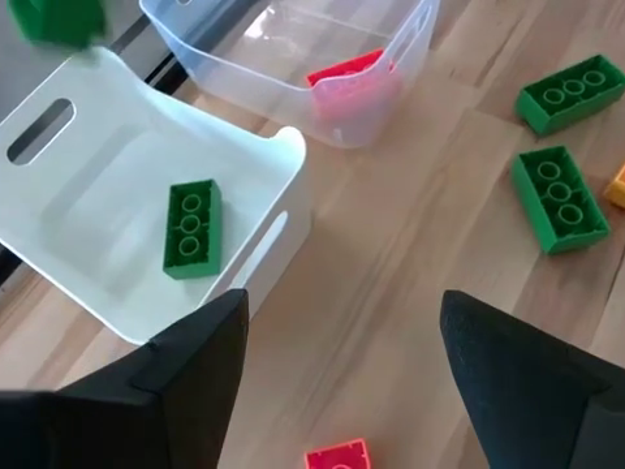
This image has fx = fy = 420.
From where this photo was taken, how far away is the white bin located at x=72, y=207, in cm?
Close to 33.0 centimeters.
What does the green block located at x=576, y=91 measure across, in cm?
That'd be about 3.6 centimeters.
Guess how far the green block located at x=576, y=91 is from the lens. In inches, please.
The depth is 11.6 inches.
